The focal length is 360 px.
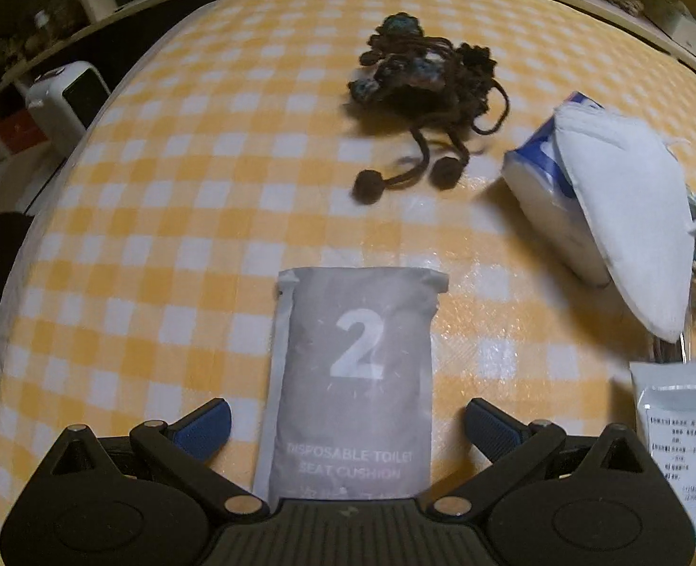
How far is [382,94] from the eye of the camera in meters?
0.187

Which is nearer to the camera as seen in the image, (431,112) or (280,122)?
(431,112)

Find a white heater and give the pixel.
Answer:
(71, 96)

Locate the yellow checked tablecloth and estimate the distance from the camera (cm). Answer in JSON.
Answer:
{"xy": [168, 196], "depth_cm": 19.1}

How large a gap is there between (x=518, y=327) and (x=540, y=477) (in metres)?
0.103

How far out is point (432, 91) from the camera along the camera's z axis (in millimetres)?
183

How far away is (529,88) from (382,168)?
170 mm

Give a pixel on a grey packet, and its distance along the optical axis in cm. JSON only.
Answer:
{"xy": [354, 377], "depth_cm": 13.0}

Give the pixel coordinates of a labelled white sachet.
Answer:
(677,429)

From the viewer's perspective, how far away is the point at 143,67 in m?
0.258

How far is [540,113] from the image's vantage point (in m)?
0.225

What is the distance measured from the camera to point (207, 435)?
11.4 cm

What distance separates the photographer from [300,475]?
0.378ft

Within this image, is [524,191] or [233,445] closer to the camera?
[233,445]

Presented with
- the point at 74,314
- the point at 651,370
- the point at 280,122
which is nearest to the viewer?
the point at 651,370

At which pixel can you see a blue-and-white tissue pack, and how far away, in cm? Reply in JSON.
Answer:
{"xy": [544, 196], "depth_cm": 15.8}

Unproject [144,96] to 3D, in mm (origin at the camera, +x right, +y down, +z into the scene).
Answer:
(-167, -161, 231)

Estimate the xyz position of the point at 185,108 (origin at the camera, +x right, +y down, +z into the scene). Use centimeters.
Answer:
(-11.9, -13.4, 22.2)

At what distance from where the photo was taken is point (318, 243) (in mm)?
180

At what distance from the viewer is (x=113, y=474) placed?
56 millimetres

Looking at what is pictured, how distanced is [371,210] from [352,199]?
0.040 feet

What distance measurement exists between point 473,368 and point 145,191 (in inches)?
8.41
